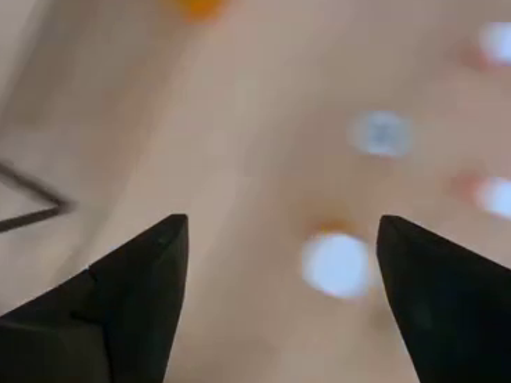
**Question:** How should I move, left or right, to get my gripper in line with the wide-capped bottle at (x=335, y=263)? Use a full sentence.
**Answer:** Relative to the gripper, the wide-capped bottle at (x=335, y=263) is on the right.

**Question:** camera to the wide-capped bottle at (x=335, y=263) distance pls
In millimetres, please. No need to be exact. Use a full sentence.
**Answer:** Relative to the camera, the wide-capped bottle at (x=335, y=263) sits at a depth of 312 mm.

